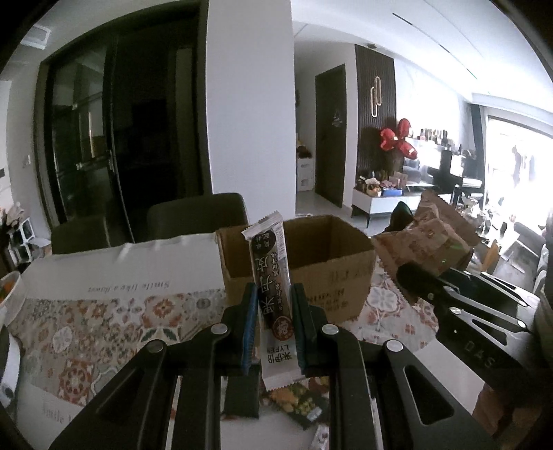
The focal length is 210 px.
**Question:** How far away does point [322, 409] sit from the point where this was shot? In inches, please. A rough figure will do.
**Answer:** 8 in.

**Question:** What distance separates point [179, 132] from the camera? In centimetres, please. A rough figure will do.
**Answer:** 129 cm.

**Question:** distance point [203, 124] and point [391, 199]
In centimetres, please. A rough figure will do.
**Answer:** 218 cm.

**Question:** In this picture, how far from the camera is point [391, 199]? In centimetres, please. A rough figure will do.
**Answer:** 226 cm.

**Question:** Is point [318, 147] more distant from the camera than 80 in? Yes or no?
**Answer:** Yes.

